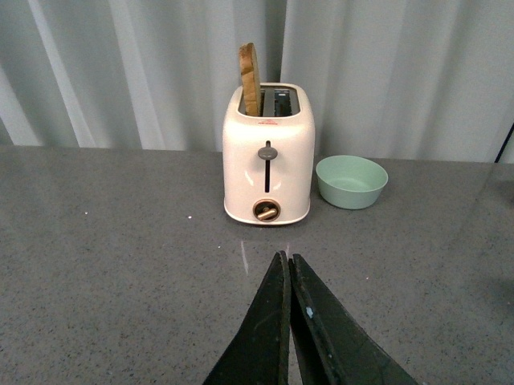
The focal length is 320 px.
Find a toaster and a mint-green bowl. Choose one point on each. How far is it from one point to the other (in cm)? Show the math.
Toaster: at (268, 147), depth: about 39.6 cm
Mint-green bowl: at (352, 182), depth: about 59.7 cm
Difference in the image plane: about 16.7 cm
Depth difference = 59.7 - 39.6 = 20.1 cm
Total distance = sqrt(difference in the image plane^2 + depth difference^2) = sqrt(16.7^2 + 20.1^2) = 26.1 cm
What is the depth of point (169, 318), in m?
0.361
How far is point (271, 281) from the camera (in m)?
0.082
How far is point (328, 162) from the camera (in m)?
0.590
